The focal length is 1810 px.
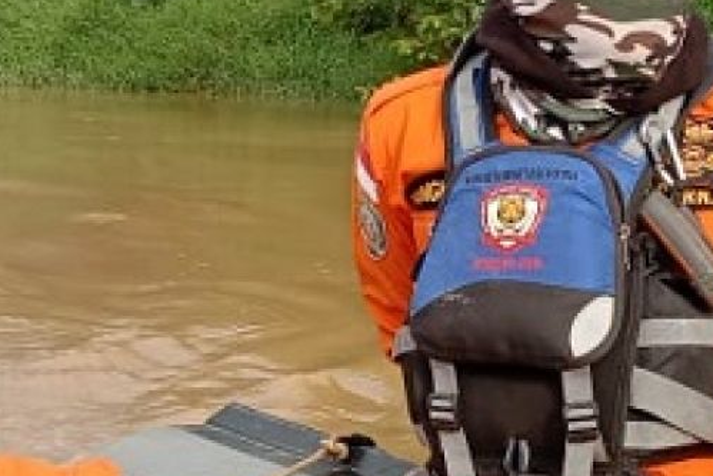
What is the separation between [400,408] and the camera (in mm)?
5506

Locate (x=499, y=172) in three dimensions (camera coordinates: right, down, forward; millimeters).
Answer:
(166, -76, 2109)

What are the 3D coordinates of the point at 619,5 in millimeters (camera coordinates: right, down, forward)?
(311, -275, 2163)

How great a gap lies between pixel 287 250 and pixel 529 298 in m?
6.32

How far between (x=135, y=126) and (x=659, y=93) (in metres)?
12.4

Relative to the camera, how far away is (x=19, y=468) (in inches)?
92.5

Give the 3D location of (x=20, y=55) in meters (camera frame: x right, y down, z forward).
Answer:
(-3.71, -2.02, 20.14)

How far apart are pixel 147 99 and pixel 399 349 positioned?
15185 mm

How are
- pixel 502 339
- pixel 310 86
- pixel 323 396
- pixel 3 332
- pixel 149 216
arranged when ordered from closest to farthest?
pixel 502 339 < pixel 323 396 < pixel 3 332 < pixel 149 216 < pixel 310 86

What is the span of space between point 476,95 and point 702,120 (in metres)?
0.29

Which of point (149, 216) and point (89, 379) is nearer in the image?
point (89, 379)

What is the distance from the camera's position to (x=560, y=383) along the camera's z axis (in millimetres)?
2018

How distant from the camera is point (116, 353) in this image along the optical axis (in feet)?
20.9

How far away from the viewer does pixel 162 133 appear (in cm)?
1371

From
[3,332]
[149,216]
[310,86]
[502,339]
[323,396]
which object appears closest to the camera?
[502,339]

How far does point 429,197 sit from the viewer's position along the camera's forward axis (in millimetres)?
2317

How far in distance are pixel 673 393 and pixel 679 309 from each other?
0.10 m

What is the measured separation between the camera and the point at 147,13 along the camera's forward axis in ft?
62.7

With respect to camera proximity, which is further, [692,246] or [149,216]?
[149,216]

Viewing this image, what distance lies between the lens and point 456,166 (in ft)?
7.17

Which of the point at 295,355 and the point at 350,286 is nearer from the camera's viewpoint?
the point at 295,355

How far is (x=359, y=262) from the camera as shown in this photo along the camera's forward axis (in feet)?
8.29

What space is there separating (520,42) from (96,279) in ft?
18.7
